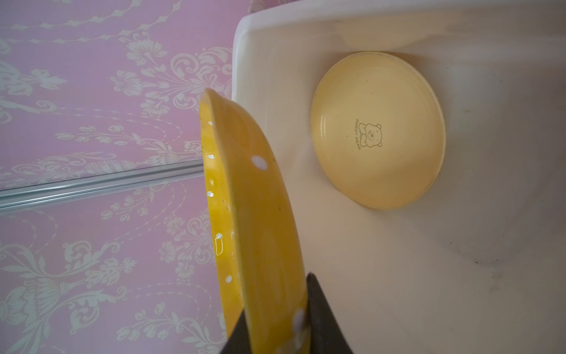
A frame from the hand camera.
**More than 10 centimeters wide: is that true of the pale yellow plate at pixel 376,113?
A: Yes
B: No**
A

**Which is more close to camera, the pale yellow plate at pixel 376,113 or the yellow white-dotted plate at pixel 260,268?
A: the yellow white-dotted plate
B: the pale yellow plate**
A

